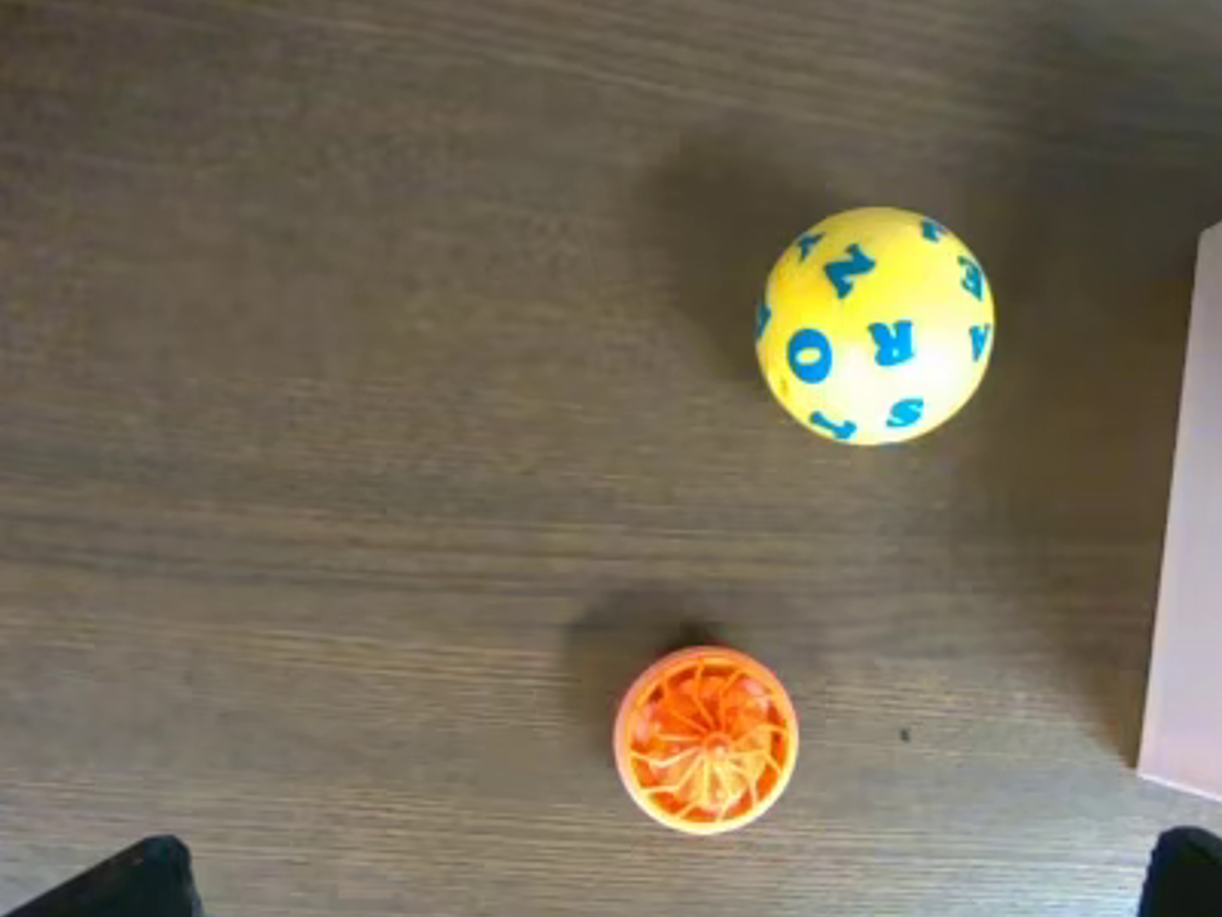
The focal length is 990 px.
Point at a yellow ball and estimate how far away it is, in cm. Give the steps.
Position in the image: (873, 327)
Opposite edges: (874, 208), (874, 443)
Apparent size = 443 - 208 = 235 px
Actual size: about 6.2 cm
Depth = focal length * actual size / apparent size = 990 * 6.2 / 235 = 26.1 cm
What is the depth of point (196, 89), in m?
0.292
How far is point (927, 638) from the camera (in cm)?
31.4
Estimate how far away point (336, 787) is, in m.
0.285
